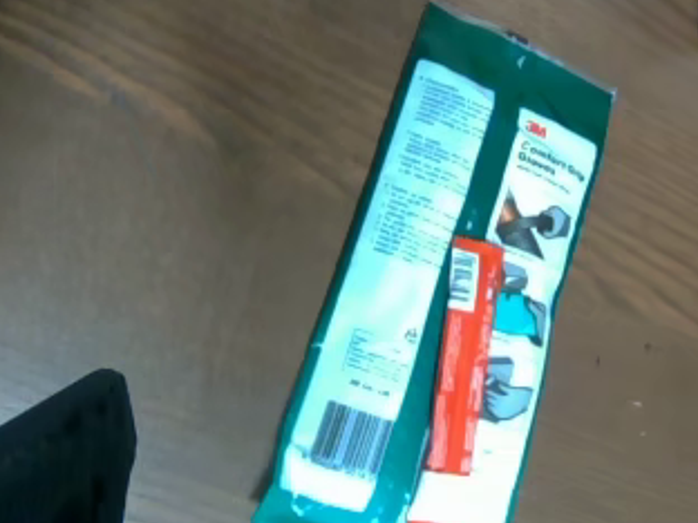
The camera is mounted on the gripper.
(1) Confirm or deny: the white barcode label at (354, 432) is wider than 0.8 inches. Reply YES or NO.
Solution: YES
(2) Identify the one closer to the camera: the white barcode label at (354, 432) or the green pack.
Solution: I'd say the white barcode label.
